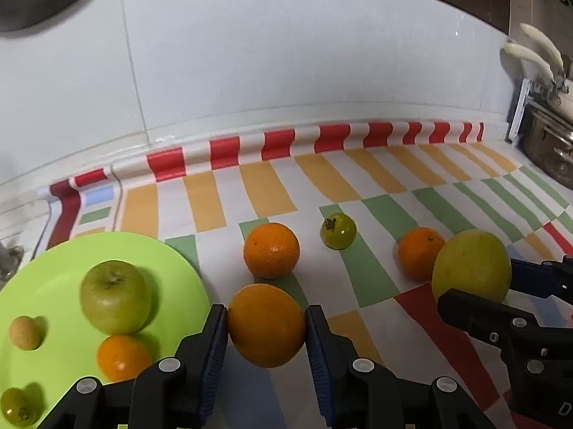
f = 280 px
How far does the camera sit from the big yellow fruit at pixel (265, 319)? ~10.8 cm.
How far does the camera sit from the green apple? ~14.8 cm.
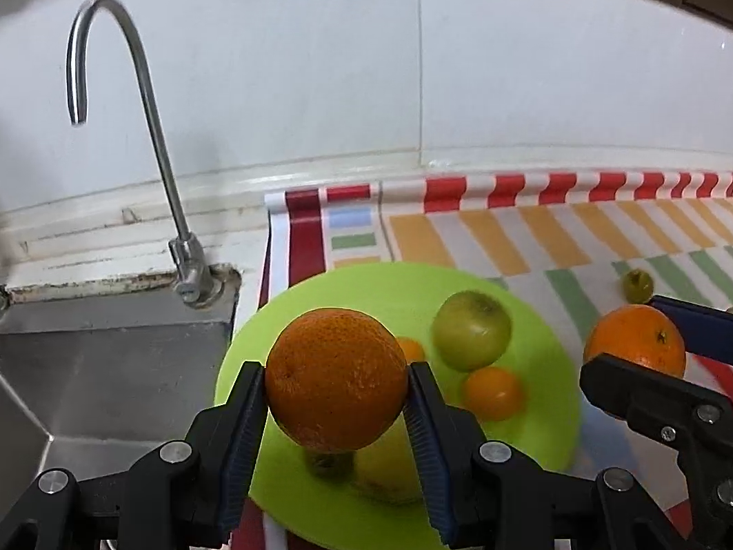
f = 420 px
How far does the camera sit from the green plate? ~30.9 cm.
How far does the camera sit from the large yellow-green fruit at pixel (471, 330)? ~23.4 cm.
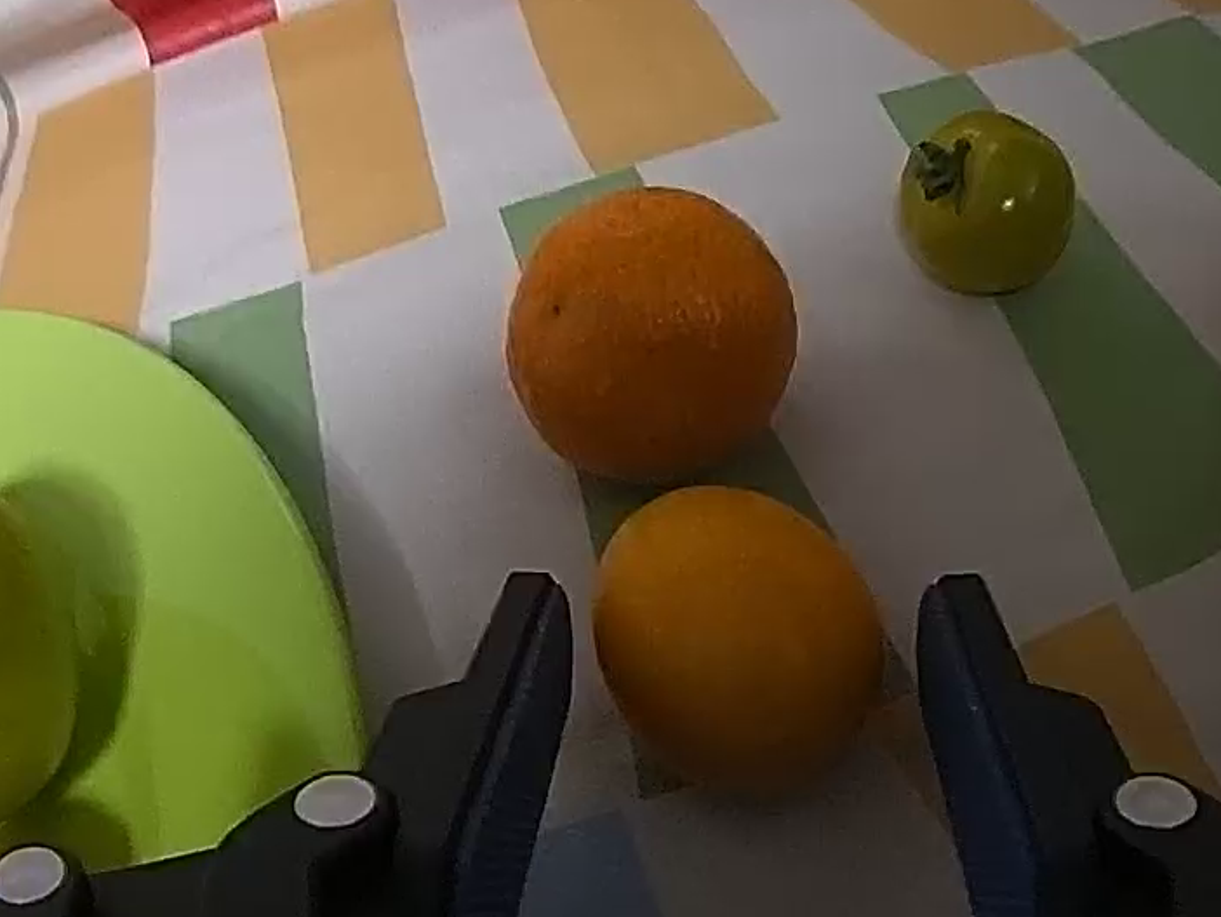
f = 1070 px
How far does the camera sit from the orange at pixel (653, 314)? ~13.6 cm.
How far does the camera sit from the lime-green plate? ~11.9 cm.
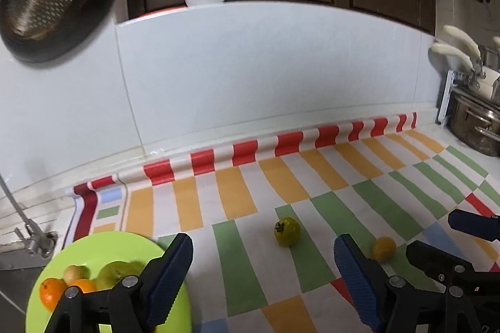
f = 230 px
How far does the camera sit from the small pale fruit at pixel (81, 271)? ~17.5 cm.
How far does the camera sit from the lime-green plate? ~20.2 cm.
